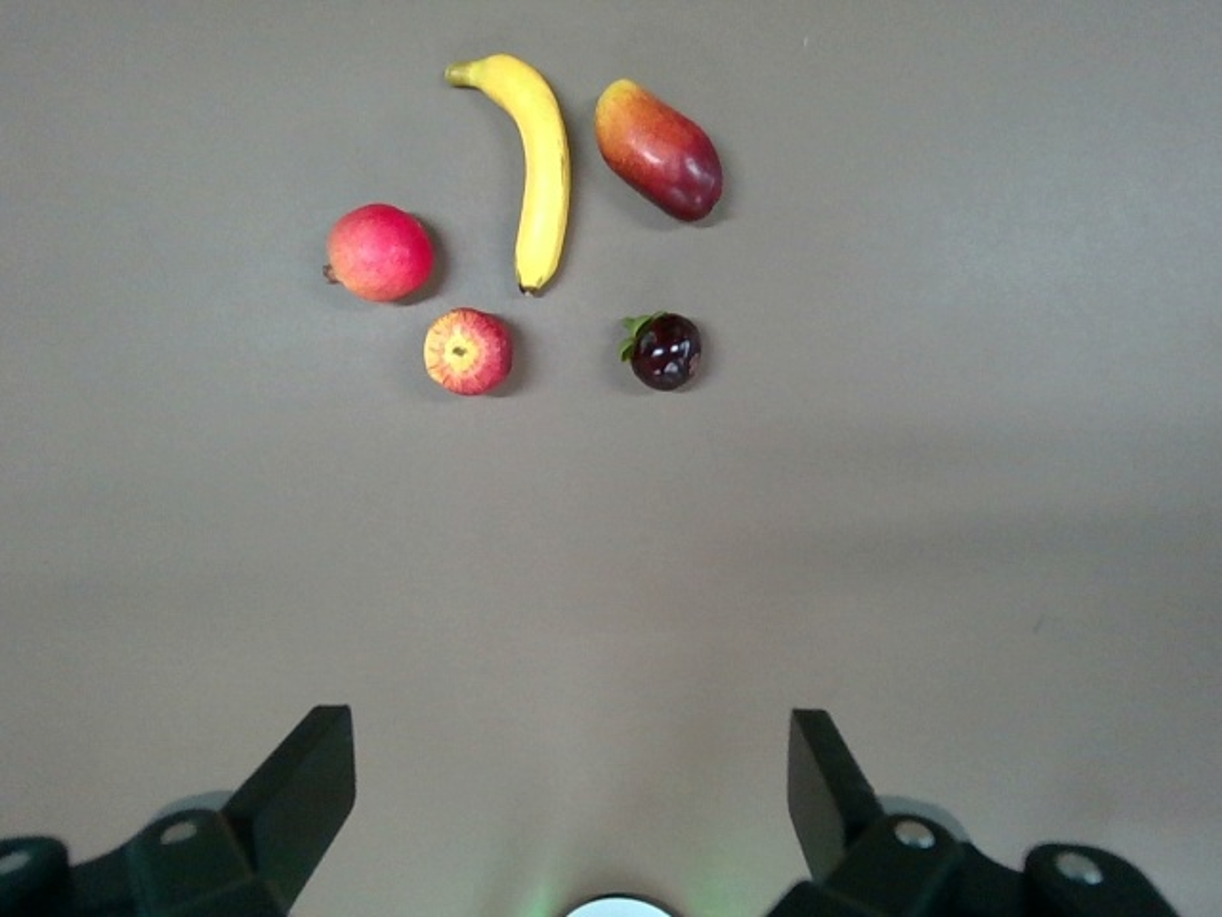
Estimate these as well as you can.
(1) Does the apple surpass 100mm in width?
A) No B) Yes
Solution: A
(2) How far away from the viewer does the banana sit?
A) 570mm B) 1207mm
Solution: A
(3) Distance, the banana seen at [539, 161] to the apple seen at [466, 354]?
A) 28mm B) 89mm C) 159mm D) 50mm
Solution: C
